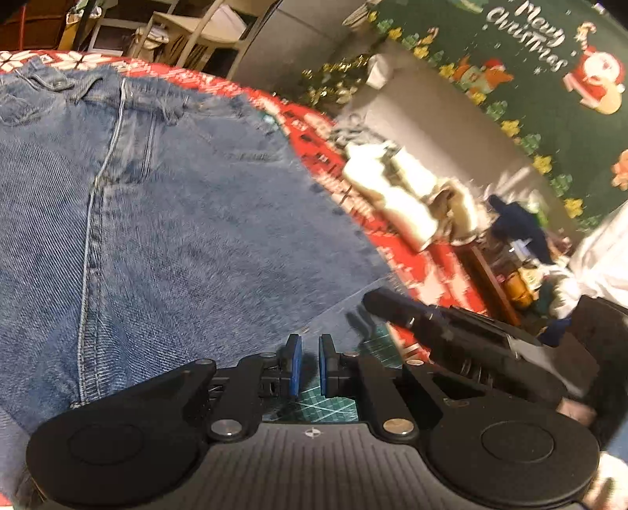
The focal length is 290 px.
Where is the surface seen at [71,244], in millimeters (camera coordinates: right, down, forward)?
(-131, -16, 118)

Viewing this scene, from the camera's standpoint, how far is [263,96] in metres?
0.431

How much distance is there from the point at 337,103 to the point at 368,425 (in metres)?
1.730

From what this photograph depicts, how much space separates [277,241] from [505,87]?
3.761ft

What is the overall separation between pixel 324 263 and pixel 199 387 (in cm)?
17.6

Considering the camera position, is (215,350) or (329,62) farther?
(329,62)

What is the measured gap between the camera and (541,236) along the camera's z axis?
0.674 metres

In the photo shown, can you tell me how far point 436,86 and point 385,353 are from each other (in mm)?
1389

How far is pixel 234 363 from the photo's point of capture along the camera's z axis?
15.1 cm

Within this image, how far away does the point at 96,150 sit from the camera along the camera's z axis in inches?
6.09

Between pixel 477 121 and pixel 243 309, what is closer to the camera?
pixel 243 309

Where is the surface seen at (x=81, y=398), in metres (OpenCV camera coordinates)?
(-0.097, 0.052, 0.085)

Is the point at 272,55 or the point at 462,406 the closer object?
the point at 462,406

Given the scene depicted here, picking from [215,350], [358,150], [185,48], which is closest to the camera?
[215,350]

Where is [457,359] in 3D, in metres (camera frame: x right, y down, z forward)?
(0.085, 0.051, 0.153)

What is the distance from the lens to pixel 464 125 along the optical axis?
3.357ft

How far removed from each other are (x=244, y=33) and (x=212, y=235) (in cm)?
163.6

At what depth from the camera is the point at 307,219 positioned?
0.261 metres

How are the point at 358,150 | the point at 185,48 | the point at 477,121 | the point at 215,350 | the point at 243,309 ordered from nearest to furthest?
1. the point at 215,350
2. the point at 243,309
3. the point at 358,150
4. the point at 185,48
5. the point at 477,121

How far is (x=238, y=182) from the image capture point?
0.769ft

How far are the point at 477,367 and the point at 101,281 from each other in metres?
0.212

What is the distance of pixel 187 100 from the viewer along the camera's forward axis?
0.262 meters

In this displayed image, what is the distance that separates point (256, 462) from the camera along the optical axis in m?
0.049
